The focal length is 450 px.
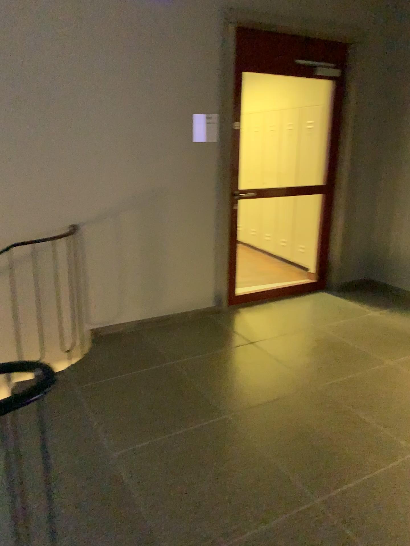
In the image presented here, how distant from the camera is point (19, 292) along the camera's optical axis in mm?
3158

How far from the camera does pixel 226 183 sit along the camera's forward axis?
384 cm

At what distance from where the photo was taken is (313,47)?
4.02 m

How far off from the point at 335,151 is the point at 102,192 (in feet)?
7.67

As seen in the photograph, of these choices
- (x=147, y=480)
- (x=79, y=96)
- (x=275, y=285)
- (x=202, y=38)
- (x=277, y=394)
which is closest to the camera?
(x=147, y=480)

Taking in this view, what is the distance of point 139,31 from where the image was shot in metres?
3.21

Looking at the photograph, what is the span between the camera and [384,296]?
4.58 metres

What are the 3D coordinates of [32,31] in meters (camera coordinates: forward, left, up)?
(2.88, 1.10, 1.50)

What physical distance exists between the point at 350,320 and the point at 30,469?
9.27 ft

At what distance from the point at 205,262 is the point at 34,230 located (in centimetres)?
146

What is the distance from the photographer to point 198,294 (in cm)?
403

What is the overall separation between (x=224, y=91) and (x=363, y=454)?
2.78 metres

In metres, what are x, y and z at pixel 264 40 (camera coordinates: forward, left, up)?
(3.77, -0.50, 1.89)

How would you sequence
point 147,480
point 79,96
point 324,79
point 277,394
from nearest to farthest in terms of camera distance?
point 147,480 < point 277,394 < point 79,96 < point 324,79

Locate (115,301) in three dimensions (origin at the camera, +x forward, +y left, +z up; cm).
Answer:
(365, 72, -27)

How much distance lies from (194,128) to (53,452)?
99.2 inches

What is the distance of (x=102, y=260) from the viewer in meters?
3.51

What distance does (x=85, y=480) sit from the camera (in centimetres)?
207

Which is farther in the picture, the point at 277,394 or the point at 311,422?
the point at 277,394

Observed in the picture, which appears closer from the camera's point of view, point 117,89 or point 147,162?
point 117,89

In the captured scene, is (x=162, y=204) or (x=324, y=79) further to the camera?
(x=324, y=79)

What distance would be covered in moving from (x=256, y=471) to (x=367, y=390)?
41.5 inches

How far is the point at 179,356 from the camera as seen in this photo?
10.8 ft
